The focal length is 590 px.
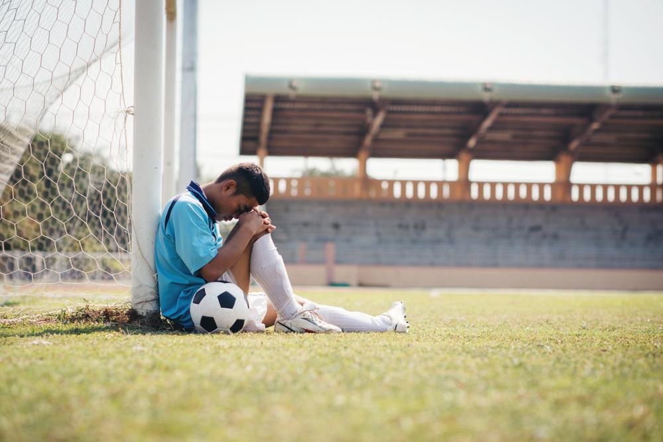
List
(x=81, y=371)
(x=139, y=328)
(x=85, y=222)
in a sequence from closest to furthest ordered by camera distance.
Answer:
(x=81, y=371)
(x=139, y=328)
(x=85, y=222)

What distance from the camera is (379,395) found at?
1.97 meters

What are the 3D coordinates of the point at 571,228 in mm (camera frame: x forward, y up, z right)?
(21891, -298, 8963)

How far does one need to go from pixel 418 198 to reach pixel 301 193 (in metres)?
4.39

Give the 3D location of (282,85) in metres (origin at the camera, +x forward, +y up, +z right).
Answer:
(17.95, 4.17, -1.49)

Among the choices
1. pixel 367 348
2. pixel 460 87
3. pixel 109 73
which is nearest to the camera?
pixel 367 348

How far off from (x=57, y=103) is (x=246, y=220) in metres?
2.75

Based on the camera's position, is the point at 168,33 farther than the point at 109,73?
Yes

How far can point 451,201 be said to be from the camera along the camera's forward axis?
22.1 metres

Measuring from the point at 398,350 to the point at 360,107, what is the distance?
17340 millimetres

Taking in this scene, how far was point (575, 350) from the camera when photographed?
126 inches

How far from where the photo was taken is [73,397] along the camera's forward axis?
190 centimetres

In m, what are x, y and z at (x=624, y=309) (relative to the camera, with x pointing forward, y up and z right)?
(8.05, -1.22, 4.04)

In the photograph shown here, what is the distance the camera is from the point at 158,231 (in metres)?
4.11

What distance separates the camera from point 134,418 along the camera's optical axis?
1.68 m

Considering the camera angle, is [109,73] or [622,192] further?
[622,192]

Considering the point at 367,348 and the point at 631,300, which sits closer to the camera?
the point at 367,348

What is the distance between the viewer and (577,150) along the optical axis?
21.7 meters

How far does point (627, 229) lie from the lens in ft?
72.5

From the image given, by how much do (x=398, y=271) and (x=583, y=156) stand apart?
30.7ft

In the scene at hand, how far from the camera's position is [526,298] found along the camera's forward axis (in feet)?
38.4

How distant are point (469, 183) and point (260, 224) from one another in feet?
63.1

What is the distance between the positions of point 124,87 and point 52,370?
9.45 ft
